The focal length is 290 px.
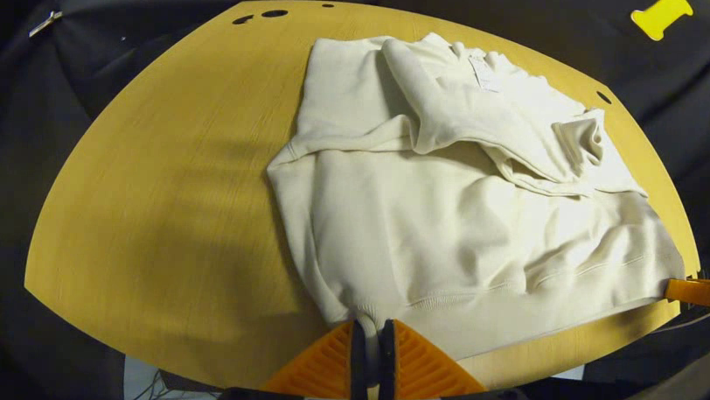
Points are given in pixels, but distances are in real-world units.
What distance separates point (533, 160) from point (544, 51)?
23.50 inches

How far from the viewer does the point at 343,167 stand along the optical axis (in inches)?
8.80

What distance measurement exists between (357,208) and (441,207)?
6.8 centimetres

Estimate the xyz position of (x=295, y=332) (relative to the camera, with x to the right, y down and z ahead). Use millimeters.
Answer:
(-41, 99, 164)

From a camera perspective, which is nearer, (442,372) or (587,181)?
(442,372)

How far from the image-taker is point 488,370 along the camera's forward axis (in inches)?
6.06

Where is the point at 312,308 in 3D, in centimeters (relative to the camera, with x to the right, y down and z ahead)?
(-3.0, 8.2, 17.4)

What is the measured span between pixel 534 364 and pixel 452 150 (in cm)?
23.2

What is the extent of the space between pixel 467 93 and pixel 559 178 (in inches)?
6.09

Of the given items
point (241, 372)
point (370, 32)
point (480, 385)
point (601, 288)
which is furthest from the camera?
point (370, 32)

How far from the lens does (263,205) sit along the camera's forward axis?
21.3 centimetres

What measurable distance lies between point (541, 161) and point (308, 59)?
1.070ft

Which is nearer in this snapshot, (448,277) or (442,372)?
(442,372)

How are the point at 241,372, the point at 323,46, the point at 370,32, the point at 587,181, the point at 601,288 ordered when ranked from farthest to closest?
the point at 370,32, the point at 323,46, the point at 587,181, the point at 601,288, the point at 241,372

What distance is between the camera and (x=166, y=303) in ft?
0.525

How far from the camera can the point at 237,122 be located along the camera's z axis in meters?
0.260

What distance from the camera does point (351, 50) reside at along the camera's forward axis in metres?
0.345

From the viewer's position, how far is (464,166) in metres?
0.241

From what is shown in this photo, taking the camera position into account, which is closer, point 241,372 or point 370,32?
point 241,372

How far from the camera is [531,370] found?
0.151m

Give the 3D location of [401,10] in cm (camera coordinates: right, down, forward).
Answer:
(10.0, -51.4, 51.9)

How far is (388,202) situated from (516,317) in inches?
5.50

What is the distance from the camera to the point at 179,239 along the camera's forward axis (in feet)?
0.618
